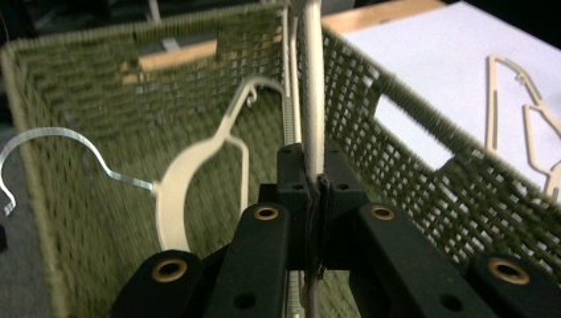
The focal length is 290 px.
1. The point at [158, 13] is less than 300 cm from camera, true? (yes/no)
Yes
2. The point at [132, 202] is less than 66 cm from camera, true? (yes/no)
Yes
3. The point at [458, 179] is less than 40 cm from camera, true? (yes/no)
Yes
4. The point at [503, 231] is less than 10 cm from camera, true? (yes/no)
No
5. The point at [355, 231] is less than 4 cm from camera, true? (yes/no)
No
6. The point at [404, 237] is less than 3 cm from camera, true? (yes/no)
No
